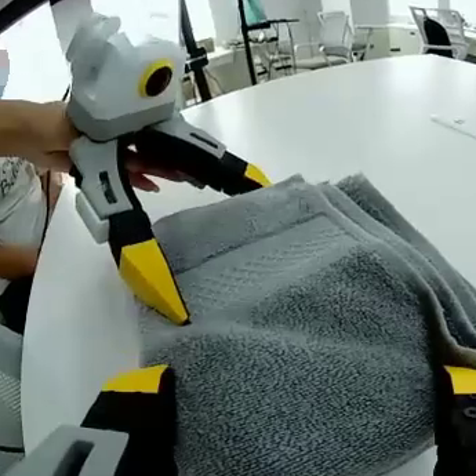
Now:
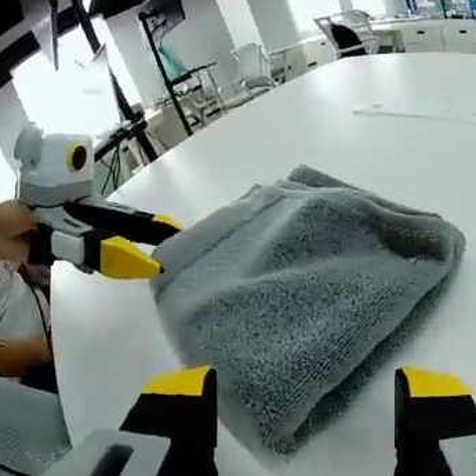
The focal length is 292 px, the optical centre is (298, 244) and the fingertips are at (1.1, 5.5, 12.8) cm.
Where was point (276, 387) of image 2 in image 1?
out of view
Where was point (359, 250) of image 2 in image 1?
[398, 347]
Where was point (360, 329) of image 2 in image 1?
[360, 463]
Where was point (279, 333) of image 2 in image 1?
[259, 426]
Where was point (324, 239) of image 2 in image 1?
[360, 311]
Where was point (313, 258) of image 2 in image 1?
[338, 332]
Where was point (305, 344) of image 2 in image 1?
[287, 458]
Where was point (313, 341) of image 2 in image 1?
[298, 458]
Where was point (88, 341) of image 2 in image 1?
[66, 301]
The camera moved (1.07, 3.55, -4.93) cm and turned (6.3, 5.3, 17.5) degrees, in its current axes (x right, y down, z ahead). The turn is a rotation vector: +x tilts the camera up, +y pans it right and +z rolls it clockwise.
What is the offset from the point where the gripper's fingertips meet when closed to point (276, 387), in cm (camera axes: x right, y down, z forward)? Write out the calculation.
Same point in image 1: out of view, so can't triangulate
Estimated depth ≈ 12.1 cm
Right of the camera ≈ -1.0 cm
Down from the camera ≈ 6.5 cm
From the fingertips = (right, down, depth) - fingertips = (-1.0, 6.5, 12.1) - (1.1, 5.5, 12.8) = (-2.1, 1.0, -0.7) cm
Between the fingers? maybe
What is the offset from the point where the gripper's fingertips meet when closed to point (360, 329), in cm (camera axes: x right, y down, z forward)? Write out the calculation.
Same point in image 1: (360, 463)
Lens distortion: too large to triangulate
Estimated depth ≈ 14.0 cm
Right of the camera ≈ 3.1 cm
Down from the camera ≈ 4.3 cm
From the fingertips = (right, down, depth) - fingertips = (3.1, 4.3, 14.0) - (1.1, 5.5, 12.8) = (2.0, -1.2, 1.2) cm
Between the fingers? maybe
